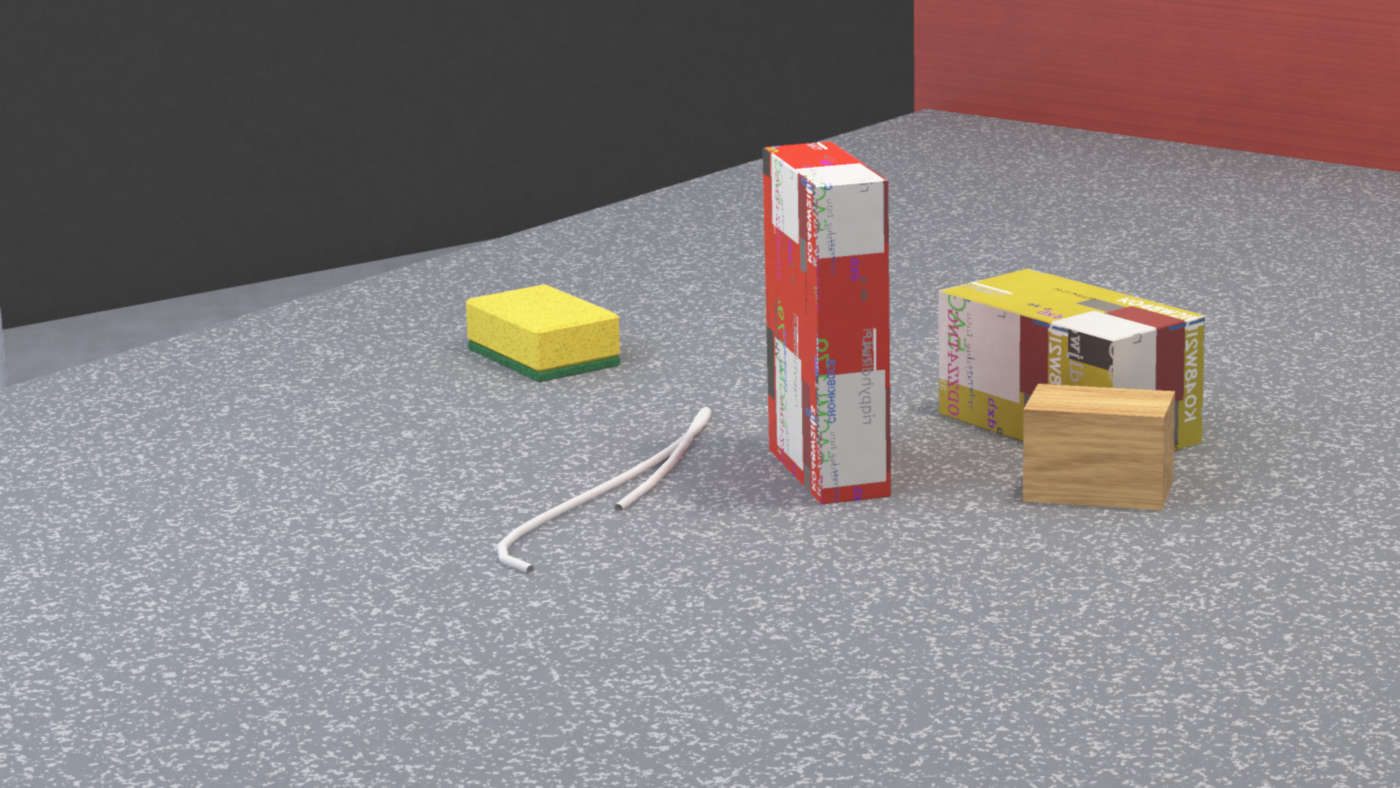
Q: depth from camera for the box near (828,320)
A) 5.0 feet
B) 8.9 feet
C) 2.8 feet
D) 1.6 feet
A: A
Q: Please tell me the depth of the block near (1098,446) as seen from the camera.
A) 2.3 feet
B) 5.0 feet
A: B
Q: 3 feet — is pixel (497,338) closer than that to the camera?
A) Yes
B) No
A: B
Q: Camera-to-pixel (985,397) range?
A) 5.4 feet
B) 11.3 feet
C) 2.6 feet
D) 1.3 feet
A: A
Q: For pixel (125,25) and pixel (702,424), whose distance to the camera is larger?
A) pixel (125,25)
B) pixel (702,424)
A: A
Q: Figure out whether pixel (505,308) or pixel (846,575) is nearer the camera.
A) pixel (505,308)
B) pixel (846,575)
A: B
Q: How far away from the viewer does pixel (755,751) sit?
A) 6.7 feet
B) 4.1 feet
A: B
